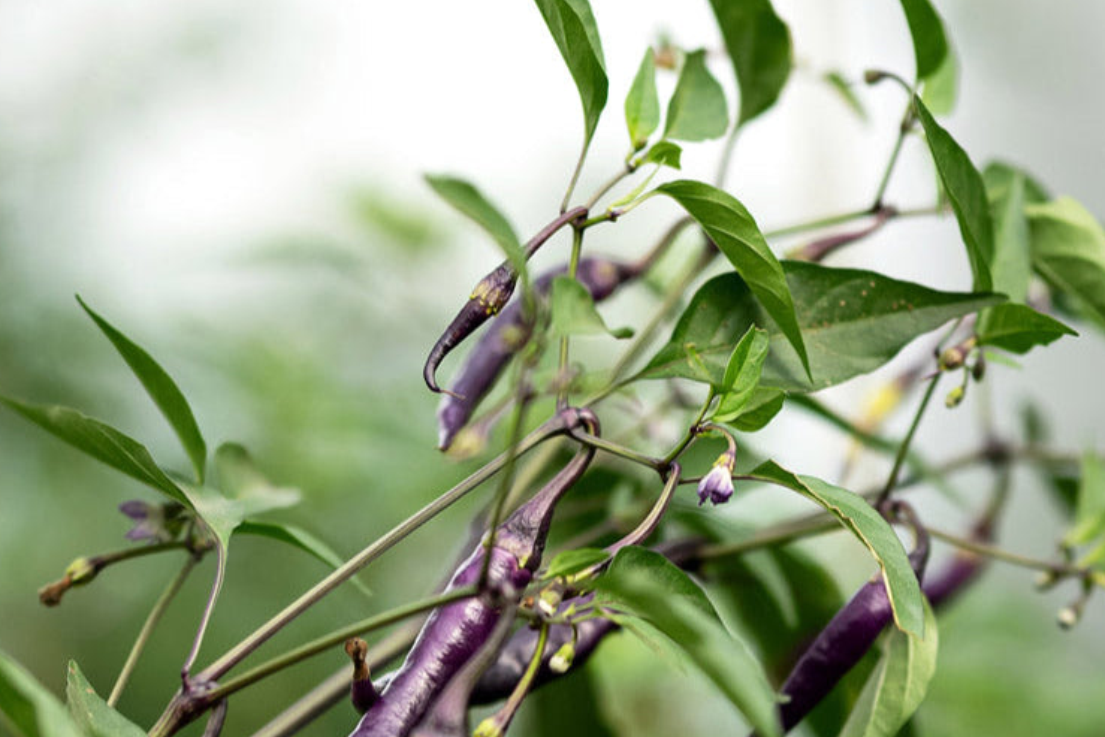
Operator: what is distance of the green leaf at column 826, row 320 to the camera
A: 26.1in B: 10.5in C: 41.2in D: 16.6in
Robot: D
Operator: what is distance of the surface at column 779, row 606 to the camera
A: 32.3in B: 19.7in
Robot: B
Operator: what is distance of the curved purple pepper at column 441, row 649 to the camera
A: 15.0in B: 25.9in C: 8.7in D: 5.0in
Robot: A
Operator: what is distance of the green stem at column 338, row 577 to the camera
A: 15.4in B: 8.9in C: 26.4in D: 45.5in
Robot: A
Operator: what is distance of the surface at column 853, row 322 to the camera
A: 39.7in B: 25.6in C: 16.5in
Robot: C
